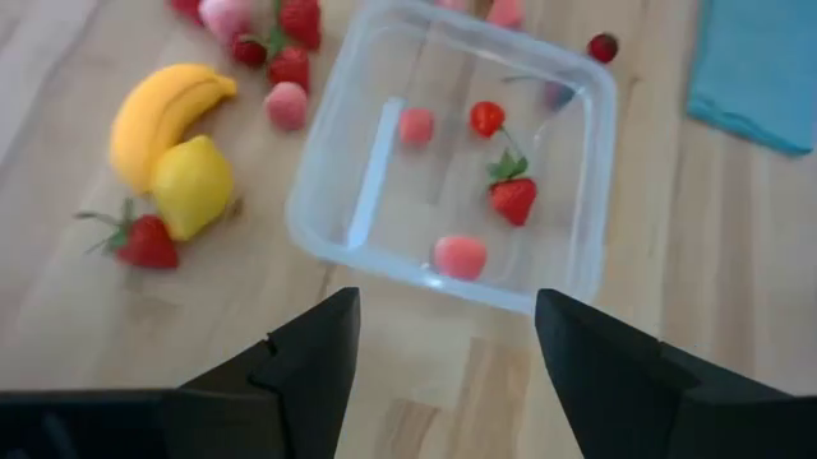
Looking at the gripper, is the small red berry at (x=603, y=46) off to its left or its right?
right
Give me the in-plane correction for aiming the gripper at the yellow banana at (x=185, y=88). (Unit: centimeters) Just the number. Use signs: + is left and up.
15.4, 5.3
For alignment with the pink berry at (x=461, y=254), what lateral step should the arm take in centimeters? Just the number. Positive means left.
-2.0
Looking at the image, is the strawberry at (x=512, y=190) situated on the gripper's left or right?
right
